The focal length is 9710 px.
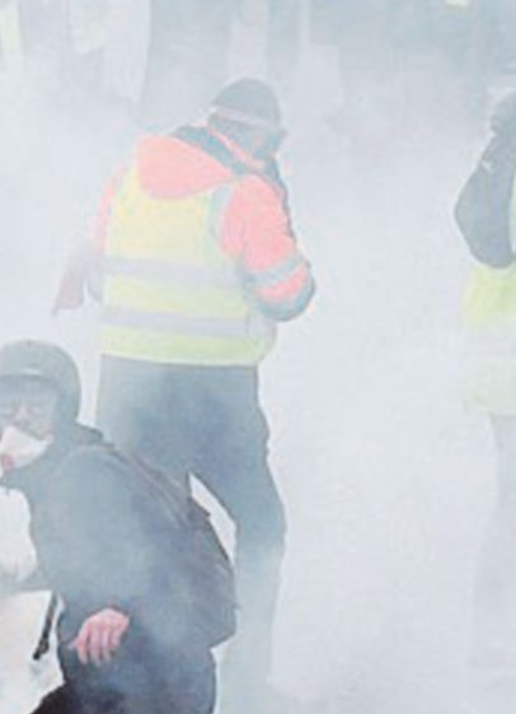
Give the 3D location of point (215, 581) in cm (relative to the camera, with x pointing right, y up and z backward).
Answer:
(-7, -36, -1553)

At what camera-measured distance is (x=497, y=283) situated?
65.1ft

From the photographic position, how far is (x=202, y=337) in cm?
1895

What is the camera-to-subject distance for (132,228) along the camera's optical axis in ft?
62.0

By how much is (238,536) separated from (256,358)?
0.45 metres

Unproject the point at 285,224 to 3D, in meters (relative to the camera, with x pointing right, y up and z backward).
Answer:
(0.05, 0.26, -18.75)

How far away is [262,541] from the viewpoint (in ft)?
63.0

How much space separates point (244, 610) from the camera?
19104 mm

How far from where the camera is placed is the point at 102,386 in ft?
63.2

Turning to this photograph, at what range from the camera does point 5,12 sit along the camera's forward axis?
25500 mm

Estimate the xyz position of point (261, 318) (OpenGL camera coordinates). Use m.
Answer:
(0.01, 0.07, -18.99)

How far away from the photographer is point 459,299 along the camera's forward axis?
25.4 m

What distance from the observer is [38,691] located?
17945 millimetres
